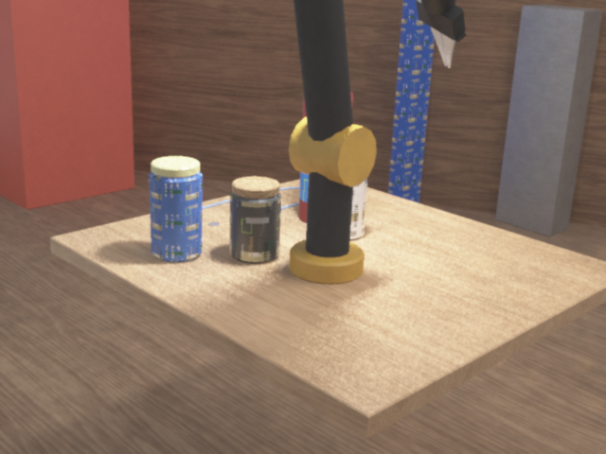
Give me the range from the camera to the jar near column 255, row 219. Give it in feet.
4.1
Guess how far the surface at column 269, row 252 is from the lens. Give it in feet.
4.2
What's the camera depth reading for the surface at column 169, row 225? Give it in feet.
4.1
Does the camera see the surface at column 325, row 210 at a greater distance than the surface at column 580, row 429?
No.
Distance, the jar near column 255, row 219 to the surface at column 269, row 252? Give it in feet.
0.2
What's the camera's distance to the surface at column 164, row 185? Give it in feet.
4.0
